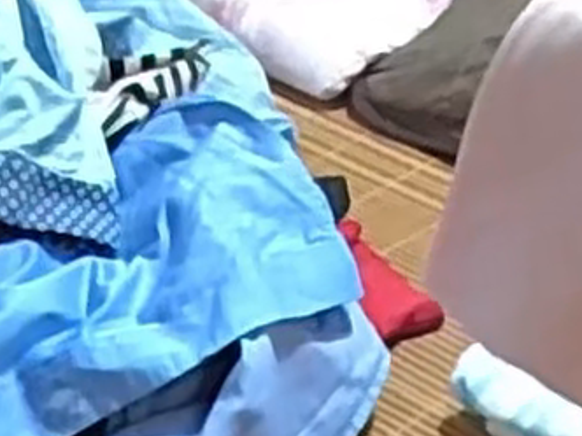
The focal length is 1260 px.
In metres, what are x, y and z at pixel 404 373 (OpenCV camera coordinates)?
(0.064, 0.089, 0.713)

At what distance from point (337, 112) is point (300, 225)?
34.5cm

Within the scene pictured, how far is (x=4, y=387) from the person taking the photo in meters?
0.595

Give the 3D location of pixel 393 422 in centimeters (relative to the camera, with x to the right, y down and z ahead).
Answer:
(5.5, 11.1, 67.5)

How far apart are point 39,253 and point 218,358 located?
11.5cm

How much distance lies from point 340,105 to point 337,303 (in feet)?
1.219

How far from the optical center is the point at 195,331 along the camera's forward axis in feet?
2.003

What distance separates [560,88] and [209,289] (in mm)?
210

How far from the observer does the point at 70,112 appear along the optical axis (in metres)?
0.695

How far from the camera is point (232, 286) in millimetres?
627

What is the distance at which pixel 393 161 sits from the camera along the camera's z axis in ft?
3.046

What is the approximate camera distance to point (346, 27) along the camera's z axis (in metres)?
1.027

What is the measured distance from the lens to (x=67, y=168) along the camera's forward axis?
0.685m

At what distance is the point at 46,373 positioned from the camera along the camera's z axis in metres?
0.597

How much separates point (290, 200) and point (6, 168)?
0.475 feet

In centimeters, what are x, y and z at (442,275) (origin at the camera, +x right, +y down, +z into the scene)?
(7.0, 2.6, 57.5)

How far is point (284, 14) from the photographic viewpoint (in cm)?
105.1
